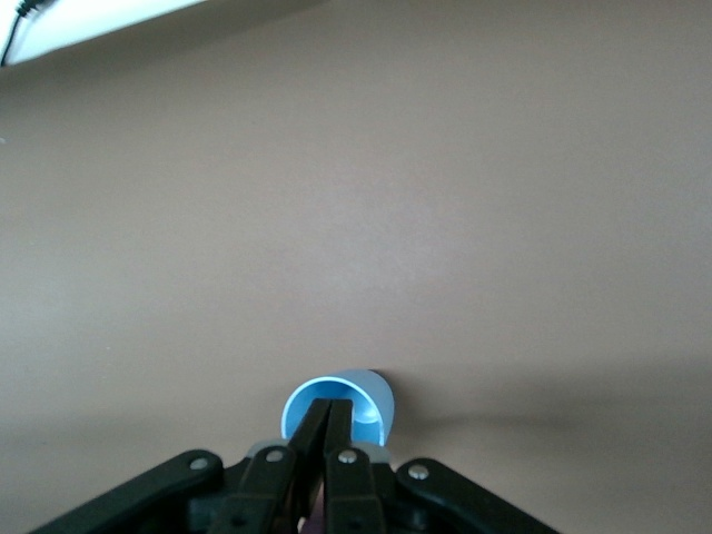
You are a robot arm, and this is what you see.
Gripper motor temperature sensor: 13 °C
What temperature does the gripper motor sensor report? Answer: The gripper motor sensor reports a temperature of 13 °C.
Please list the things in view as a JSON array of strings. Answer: ["black gripper", "light blue cup-like object", "greyish-beige surface", "black cable"]
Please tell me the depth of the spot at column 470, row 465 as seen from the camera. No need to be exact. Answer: 385 millimeters
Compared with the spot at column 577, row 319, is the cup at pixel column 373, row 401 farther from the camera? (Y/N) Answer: N
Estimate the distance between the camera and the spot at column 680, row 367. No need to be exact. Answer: 348 millimeters
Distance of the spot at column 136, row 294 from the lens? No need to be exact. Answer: 485 millimeters
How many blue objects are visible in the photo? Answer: There is one blue object visible.
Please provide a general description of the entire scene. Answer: A black gripper extends from the bottom edge of the photo over a plain greyish-beige surface. A light blue, cup-like object lies just beyond the tips of the gripper, with shadows to its right. In the upper left corner, a bright area and part of a black cable can be seen.
